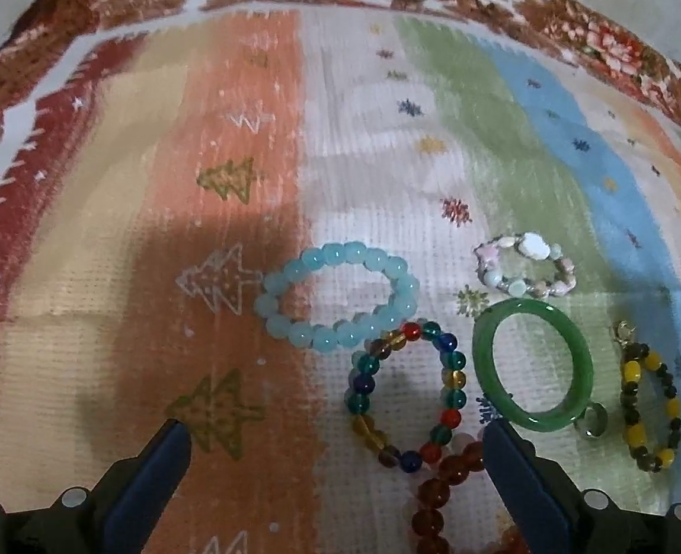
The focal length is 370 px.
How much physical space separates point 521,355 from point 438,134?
17.3cm

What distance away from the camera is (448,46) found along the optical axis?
363 millimetres

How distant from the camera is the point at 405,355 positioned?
0.539 feet

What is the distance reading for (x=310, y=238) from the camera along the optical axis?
0.19 m

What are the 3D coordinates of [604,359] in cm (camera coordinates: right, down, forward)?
(16.3, 4.5, 17.7)

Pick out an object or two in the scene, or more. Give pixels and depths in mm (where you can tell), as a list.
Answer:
- multicoloured bead bracelet (404, 394)
- light blue bead bracelet (338, 304)
- dark red bead bracelet (460, 518)
- green bangle (533, 363)
- small ring (595, 420)
- striped cloth (236, 108): 245 mm

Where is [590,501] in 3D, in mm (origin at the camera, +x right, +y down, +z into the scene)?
(57, 48, 56)

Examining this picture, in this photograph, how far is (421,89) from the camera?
293mm

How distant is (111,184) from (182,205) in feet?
0.21

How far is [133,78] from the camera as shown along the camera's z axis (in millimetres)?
259

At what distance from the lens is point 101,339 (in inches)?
5.83

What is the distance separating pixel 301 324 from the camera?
16.6 cm

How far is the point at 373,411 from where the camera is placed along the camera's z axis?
0.15 meters

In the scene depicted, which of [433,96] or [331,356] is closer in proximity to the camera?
[331,356]

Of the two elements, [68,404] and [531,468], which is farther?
[68,404]

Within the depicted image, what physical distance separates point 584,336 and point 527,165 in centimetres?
14.5

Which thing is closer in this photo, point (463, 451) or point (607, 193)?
point (463, 451)

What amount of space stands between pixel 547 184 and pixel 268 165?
21.0 cm
